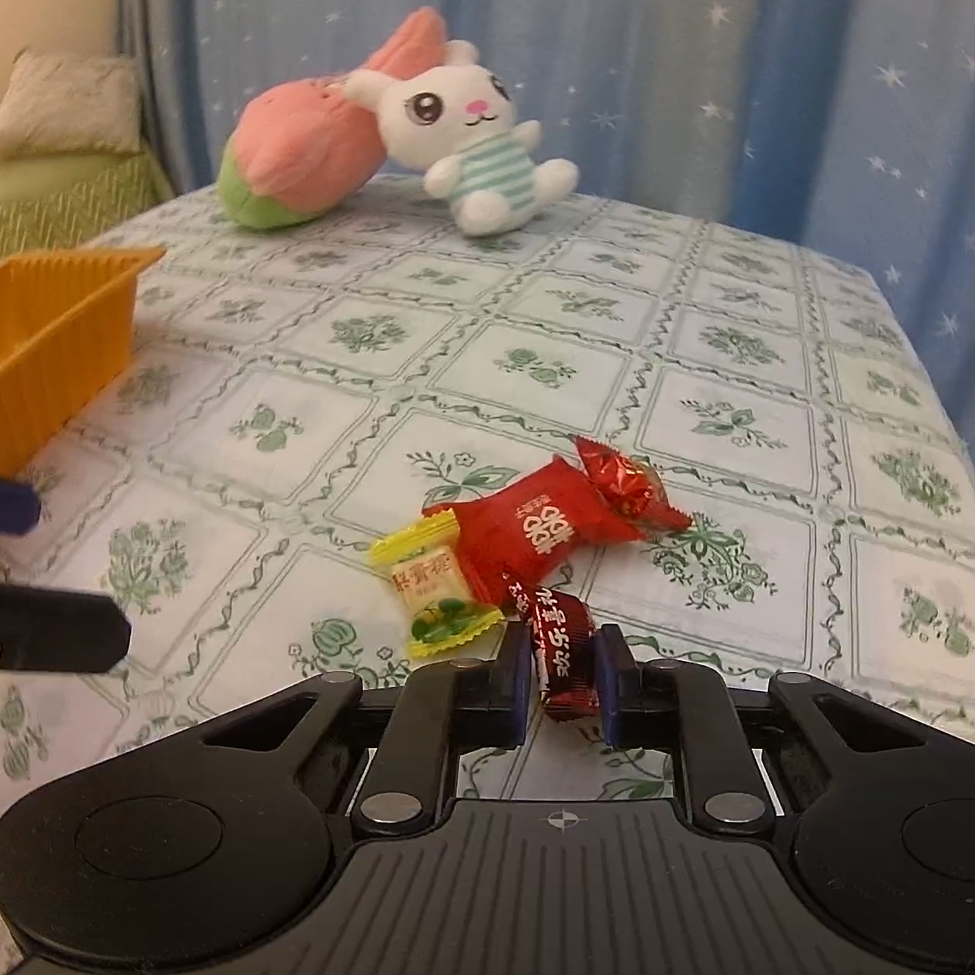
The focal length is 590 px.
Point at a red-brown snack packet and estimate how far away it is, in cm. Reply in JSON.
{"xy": [561, 626], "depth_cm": 13.8}
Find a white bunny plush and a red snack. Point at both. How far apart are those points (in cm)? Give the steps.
White bunny plush: at (447, 122), depth ≈ 37.3 cm
Red snack: at (631, 483), depth ≈ 21.0 cm
Gap across the image ≈ 30.0 cm
Depth gap = 37.3 - 21.0 = 16.3 cm
Total distance = √(gap across the image² + depth gap²) = √(30.0² + 16.3²) = 34.1 cm
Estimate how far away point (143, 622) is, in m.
0.166
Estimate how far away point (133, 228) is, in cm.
46.0
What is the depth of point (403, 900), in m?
0.043
